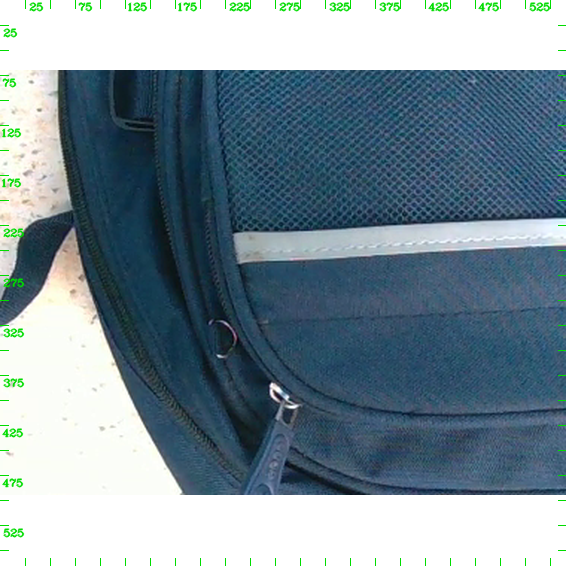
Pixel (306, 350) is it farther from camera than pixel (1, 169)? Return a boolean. false
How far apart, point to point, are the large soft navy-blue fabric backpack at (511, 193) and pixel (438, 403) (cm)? approximately 7.3 cm
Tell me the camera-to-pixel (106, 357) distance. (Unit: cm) approximately 24.6 cm
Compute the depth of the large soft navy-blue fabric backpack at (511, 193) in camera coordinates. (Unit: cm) approximately 18.5 cm
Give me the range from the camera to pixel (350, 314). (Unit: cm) approximately 17.6 cm
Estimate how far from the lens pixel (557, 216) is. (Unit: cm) approximately 18.7 cm
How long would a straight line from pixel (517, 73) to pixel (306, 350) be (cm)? approximately 12.1 cm
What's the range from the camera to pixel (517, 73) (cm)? approximately 19.7 cm
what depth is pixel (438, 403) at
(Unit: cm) approximately 17.2 cm
